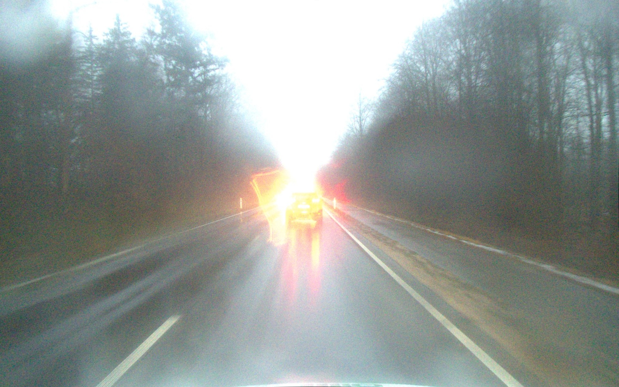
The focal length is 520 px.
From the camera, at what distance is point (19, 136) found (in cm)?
2139

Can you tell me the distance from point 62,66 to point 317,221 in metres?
19.8

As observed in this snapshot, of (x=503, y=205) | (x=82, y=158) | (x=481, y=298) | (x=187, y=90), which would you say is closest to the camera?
(x=481, y=298)

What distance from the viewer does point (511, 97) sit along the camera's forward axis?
2234 cm

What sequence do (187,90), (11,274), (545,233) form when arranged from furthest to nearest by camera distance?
(187,90)
(545,233)
(11,274)

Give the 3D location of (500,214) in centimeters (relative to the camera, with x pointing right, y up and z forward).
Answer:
(876, -111, 2458)

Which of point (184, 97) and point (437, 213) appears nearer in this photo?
point (437, 213)

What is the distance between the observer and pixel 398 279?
9.45 m

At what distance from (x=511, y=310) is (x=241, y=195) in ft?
142

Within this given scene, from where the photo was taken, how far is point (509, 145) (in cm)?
2406

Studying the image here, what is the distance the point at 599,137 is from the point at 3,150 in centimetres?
2432

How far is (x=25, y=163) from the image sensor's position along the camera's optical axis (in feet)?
74.8

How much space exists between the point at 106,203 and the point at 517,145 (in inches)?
1011

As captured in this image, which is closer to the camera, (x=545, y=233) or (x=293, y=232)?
(x=545, y=233)

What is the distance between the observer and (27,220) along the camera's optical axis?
2170 centimetres

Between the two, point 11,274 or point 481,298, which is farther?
point 11,274

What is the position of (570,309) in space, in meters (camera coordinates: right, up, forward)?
(3.69, -1.64, 7.50)

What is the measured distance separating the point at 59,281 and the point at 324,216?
14.6 m

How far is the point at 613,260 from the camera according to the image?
1694 centimetres

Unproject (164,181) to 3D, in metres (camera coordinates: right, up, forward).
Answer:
(-10.90, 0.62, 37.71)

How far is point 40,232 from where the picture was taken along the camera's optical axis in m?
21.3

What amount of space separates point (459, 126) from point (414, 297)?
27914 millimetres

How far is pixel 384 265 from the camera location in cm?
1114
